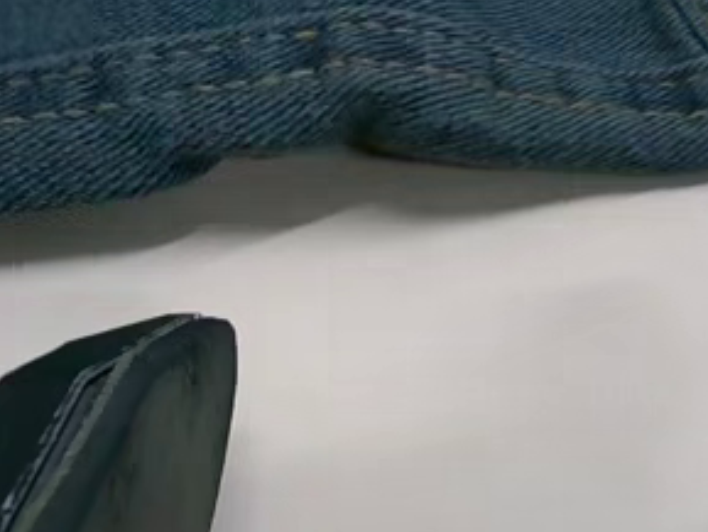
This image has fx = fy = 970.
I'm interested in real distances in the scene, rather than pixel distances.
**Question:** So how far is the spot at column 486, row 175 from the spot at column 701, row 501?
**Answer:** I get 57 millimetres.

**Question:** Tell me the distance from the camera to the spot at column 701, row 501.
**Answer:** 117 millimetres.

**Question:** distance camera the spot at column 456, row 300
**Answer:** The depth is 133 millimetres.

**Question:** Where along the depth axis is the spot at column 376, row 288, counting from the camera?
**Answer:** Approximately 134 millimetres.

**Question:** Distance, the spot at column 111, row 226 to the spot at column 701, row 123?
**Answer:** Straight line: 88 millimetres.

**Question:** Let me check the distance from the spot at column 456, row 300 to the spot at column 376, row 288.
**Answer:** About 11 millimetres.

